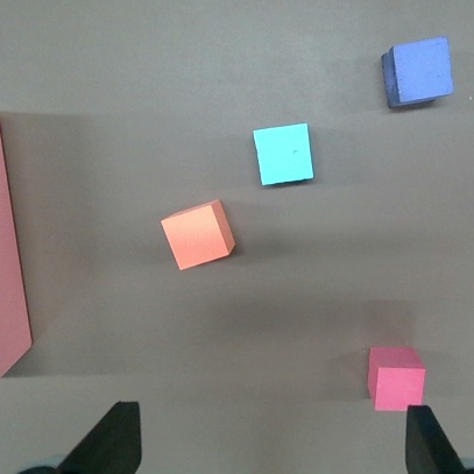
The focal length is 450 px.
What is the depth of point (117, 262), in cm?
57.1
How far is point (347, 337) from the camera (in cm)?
60.1
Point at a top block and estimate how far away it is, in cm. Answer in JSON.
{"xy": [415, 66], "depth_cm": 47.1}
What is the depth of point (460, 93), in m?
0.537
